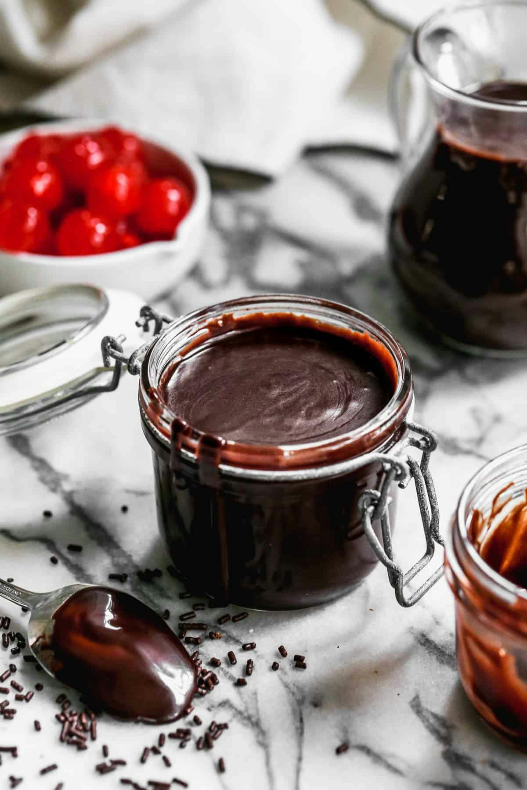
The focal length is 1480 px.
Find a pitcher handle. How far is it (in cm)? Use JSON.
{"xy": [407, 113], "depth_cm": 64.1}
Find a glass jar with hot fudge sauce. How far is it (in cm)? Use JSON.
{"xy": [281, 450], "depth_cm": 43.9}
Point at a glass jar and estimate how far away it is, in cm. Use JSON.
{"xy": [267, 497], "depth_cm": 44.5}
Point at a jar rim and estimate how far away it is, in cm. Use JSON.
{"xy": [298, 450], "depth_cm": 44.0}
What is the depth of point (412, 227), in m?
0.58
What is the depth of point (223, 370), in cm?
48.9
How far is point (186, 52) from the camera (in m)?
0.71
